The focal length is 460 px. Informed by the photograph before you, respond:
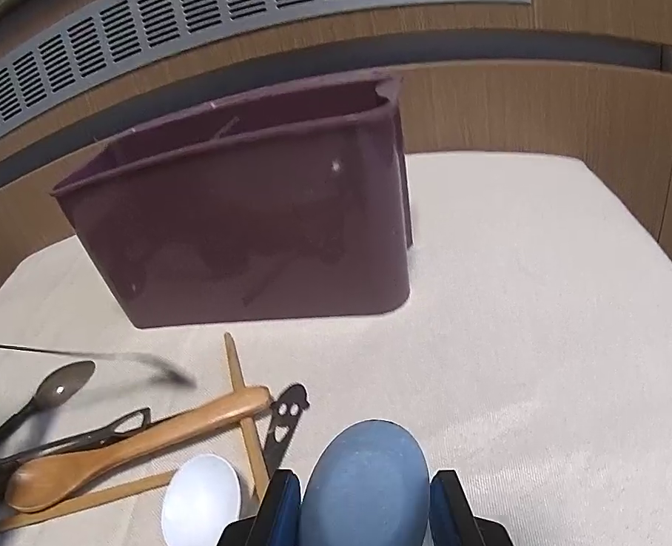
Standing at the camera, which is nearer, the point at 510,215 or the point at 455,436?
the point at 455,436

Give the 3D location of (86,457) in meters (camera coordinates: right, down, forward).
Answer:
(-0.118, 0.079, 0.176)

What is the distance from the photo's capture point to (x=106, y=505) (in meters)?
0.164

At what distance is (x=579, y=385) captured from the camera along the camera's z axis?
0.556 feet

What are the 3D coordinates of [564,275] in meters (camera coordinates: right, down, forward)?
(0.125, -0.003, 0.230)

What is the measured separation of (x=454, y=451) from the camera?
15.7 centimetres

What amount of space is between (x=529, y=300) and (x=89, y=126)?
0.414 meters

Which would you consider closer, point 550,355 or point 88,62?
point 550,355

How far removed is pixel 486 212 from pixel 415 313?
11.4 cm

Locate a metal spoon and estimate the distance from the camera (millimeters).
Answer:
(168, 371), 230 millimeters

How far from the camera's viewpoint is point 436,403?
0.178 m

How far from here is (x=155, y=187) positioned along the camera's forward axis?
20.3cm

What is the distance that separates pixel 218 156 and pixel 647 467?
0.702ft

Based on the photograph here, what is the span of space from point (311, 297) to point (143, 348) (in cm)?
10.9

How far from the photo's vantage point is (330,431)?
17.7cm

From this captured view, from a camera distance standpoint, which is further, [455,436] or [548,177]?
[548,177]

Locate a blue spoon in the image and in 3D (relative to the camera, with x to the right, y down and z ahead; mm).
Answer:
(362, 516), at (6, 60, 101)

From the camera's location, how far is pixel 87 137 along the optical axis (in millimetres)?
398

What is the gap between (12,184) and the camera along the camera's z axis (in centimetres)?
41.4
